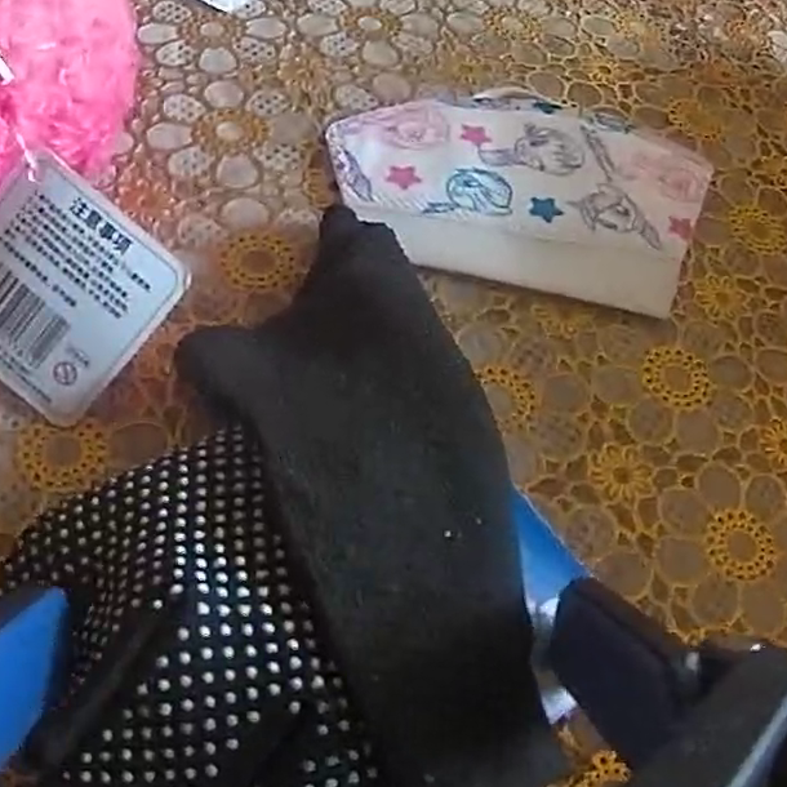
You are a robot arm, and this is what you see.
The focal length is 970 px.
[request] Using a depth slice that isolates whichever of the black glove and the patterned face mask is nearer, would the slice exclude the patterned face mask?
[reply] yes
[request] Claim one: the patterned face mask sits left of the black glove. Claim two: the patterned face mask sits right of the black glove. Which claim is true, the first claim or the second claim?
[reply] the second claim
[request] For someone facing the lens head-on, which arm, right or left, could reach the patterned face mask without crossing their body?
[reply] left
[request] A horizontal line sweeps down the photo from the top edge. Which of the black glove or the patterned face mask does it touch first?
[reply] the patterned face mask
[request] Trimming the image from the top edge downward, which of the patterned face mask or the black glove stays visible longer?
[reply] the black glove
